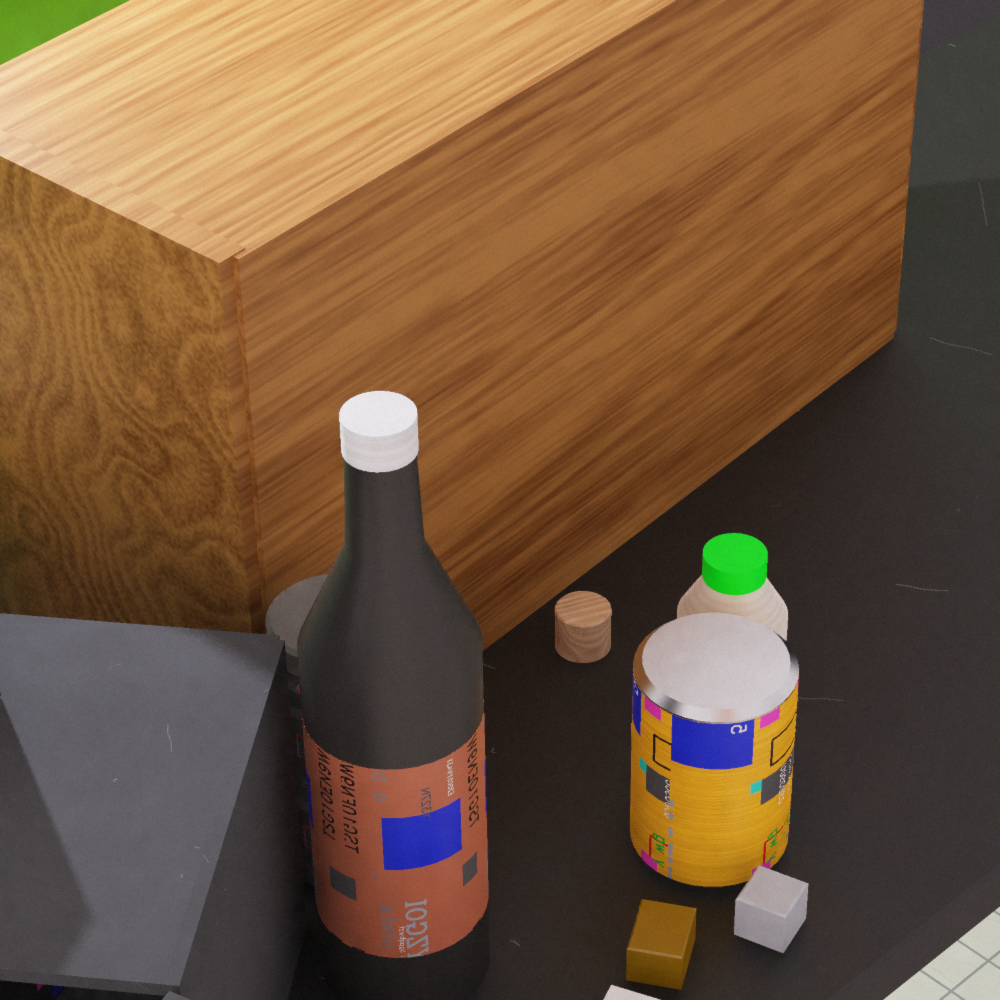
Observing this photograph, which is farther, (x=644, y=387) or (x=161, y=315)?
(x=644, y=387)

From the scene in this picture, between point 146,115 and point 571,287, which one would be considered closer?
point 146,115

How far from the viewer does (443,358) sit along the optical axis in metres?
1.317

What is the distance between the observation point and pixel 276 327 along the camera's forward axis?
121.2 cm

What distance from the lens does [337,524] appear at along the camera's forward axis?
4.280 ft

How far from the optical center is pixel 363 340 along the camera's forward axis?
1.264 metres

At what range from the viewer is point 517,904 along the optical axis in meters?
1.306

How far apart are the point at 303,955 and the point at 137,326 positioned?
11.51 inches

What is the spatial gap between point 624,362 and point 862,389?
0.760 ft

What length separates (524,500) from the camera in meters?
1.421

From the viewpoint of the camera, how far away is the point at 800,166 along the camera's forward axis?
4.927 ft

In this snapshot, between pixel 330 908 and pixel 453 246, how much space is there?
30.1cm

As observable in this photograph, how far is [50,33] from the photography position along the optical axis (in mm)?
1736

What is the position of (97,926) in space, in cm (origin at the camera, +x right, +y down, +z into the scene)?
(-15.0, 15.9, 106.6)

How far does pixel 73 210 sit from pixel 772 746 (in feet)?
1.265

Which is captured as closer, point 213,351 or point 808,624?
point 213,351

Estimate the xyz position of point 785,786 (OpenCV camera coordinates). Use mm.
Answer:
(130, 130, 1294)

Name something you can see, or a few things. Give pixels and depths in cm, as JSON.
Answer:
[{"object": "block", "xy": [661, 944], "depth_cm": 125.6}, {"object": "bottle", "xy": [394, 737], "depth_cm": 114.9}]
